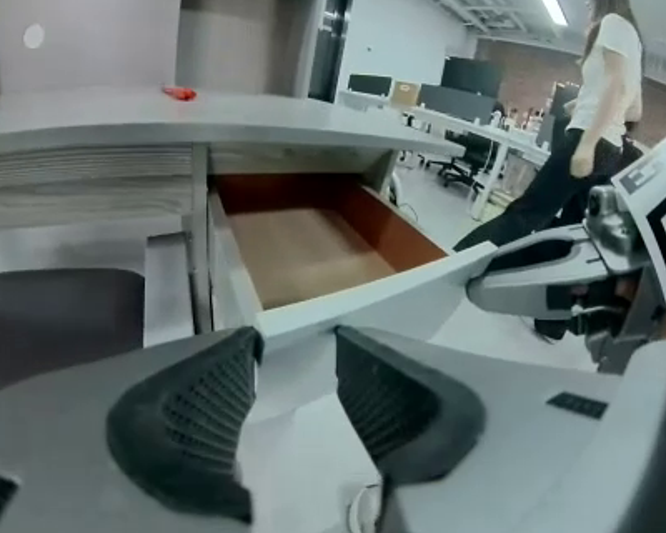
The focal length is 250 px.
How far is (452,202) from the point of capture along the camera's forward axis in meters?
2.399

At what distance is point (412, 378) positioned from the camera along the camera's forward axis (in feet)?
0.264

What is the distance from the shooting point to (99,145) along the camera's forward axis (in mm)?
109

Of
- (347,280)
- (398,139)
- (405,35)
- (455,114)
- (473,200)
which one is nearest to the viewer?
(398,139)

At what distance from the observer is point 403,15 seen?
2616 millimetres

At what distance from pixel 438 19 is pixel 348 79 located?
86.85 inches

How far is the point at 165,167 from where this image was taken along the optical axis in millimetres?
148

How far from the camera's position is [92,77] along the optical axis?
256 millimetres

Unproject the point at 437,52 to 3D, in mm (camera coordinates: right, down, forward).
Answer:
(2019, -3645, 3331)

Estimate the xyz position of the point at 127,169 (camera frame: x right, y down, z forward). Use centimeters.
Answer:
(-14.5, -6.3, 13.2)

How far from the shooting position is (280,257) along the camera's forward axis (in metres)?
0.241

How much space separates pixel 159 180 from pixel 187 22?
447mm

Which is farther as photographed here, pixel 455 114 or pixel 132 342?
pixel 455 114

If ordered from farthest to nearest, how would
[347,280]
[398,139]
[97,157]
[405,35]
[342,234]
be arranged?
[405,35] → [342,234] → [347,280] → [398,139] → [97,157]

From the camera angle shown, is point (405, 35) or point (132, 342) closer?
point (132, 342)

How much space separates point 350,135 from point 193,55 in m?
0.458

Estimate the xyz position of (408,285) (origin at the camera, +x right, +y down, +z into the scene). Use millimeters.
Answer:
(42, 11, 140)

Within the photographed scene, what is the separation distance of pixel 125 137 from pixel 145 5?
0.484 metres

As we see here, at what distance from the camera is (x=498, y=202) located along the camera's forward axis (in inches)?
75.71

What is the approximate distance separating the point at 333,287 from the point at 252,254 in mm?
83

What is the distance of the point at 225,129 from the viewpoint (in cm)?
12.1

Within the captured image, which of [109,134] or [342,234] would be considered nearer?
[109,134]

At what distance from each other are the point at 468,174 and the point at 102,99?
132.01 inches
